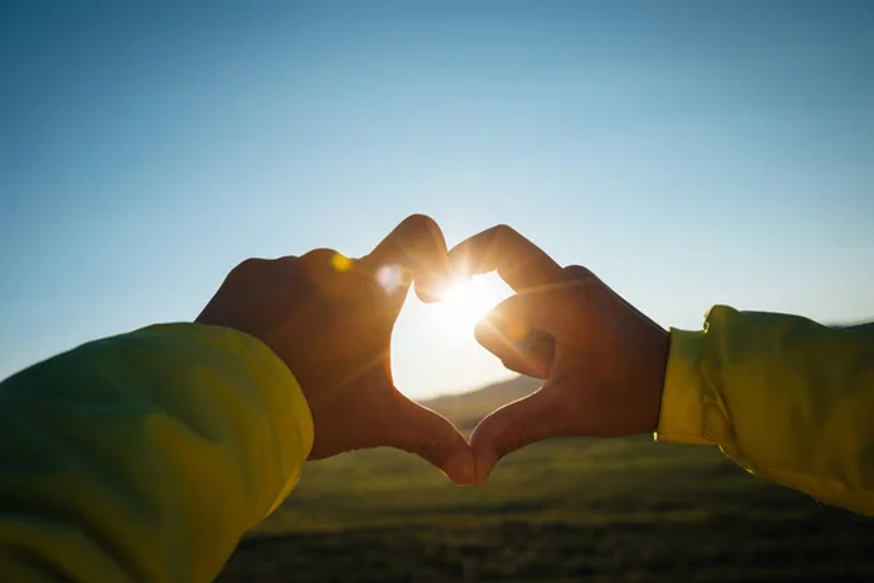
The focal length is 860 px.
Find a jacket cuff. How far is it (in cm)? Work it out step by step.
Position in the image: (683, 391)
Edge pixels: (680, 442), (685, 331)
Size in the image = sqrt((685 - 680)**2 + (442 - 331)**2) = 111 px
True size ~ 8.0 cm
Depth = focal length * true size / size in the image = 860 * 8.0 / 111 = 62.0 cm
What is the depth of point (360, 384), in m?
0.67
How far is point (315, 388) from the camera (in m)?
0.65
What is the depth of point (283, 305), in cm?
63.6
